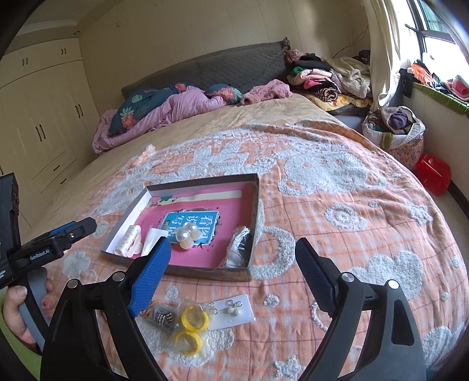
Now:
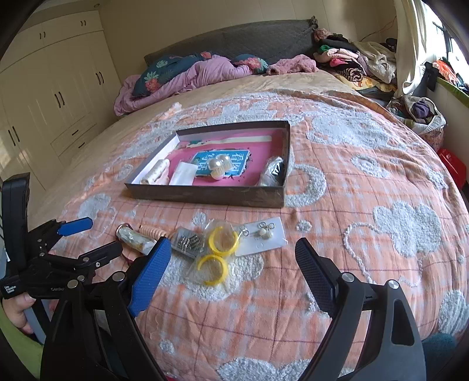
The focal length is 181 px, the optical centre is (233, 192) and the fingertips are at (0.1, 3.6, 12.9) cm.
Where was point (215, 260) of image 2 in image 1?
[188, 336]
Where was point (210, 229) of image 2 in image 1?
[182, 308]
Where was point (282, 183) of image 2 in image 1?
[247, 260]
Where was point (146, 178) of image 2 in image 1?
[119, 248]
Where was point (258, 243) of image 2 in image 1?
[228, 319]
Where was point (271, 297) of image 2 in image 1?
[242, 365]
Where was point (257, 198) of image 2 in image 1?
[224, 276]
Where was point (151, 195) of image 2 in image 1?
[126, 263]
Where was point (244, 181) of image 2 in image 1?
[213, 251]
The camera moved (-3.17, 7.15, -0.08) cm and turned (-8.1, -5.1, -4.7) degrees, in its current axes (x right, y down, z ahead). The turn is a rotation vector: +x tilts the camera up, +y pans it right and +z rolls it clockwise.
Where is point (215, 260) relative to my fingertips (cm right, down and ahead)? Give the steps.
Match in image 1: (188, 336)
Lens distortion: too large to triangulate
Estimated depth ≈ 19.6 cm
Right of the camera ≈ -2.1 cm
Down from the camera ≈ 7.9 cm
Offset = (right, down, depth) − fingertips = (-2.1, 7.9, 19.6) − (0.1, 3.6, 12.9) = (-2.2, 4.3, 6.7) cm
Between the fingers? no
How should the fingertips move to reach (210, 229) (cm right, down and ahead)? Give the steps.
Match in image 1: (182, 308)
Lens distortion: too large to triangulate
Estimated depth ≈ 21.5 cm
Right of the camera = (x − centre x) × depth / focal length = (210 − 233) × 21.5 / 181 = -2.7 cm
Down from the camera = (y − centre y) × depth / focal length = (229 − 192) × 21.5 / 181 = 4.4 cm
Offset = (right, down, depth) − fingertips = (-2.7, 4.4, 21.5) − (0.1, 3.6, 12.9) = (-2.8, 0.8, 8.6) cm
Between the fingers? no
